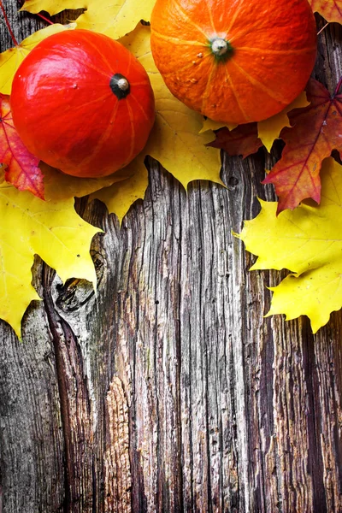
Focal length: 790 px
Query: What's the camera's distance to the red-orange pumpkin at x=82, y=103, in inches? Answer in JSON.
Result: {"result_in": 32.1}
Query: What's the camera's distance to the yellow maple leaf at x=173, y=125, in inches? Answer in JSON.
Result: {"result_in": 35.1}
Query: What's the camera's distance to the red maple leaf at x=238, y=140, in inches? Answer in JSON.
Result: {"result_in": 35.0}
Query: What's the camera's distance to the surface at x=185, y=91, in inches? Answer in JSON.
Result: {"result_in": 32.6}
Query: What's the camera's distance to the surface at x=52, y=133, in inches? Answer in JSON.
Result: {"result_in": 32.4}
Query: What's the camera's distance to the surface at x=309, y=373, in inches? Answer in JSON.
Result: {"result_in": 35.2}
